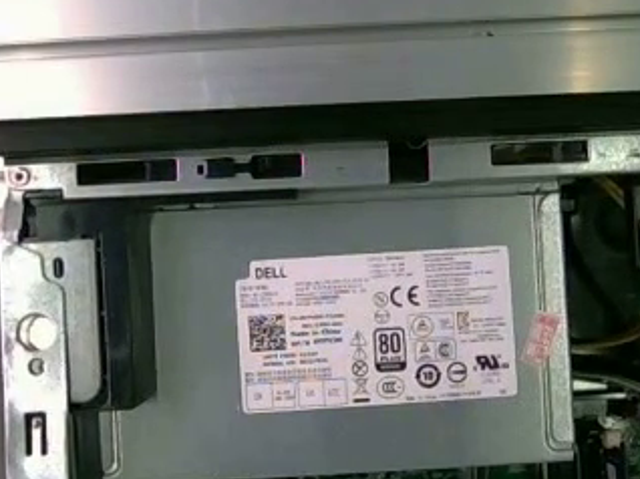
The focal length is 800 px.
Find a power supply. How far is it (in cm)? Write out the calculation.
Pixel: (367, 333)
Edge pixels: (155, 346), (563, 321)
Apparent size = sqrt((563 - 155)^2 + (346 - 321)^2) = 409 px
Physical size: about 11.5 cm
Depth = focal length * physical size / apparent size = 800 * 11.5 / 409 = 22.5 cm
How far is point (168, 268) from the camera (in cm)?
22.3
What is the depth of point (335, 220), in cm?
22.4
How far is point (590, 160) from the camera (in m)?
0.22
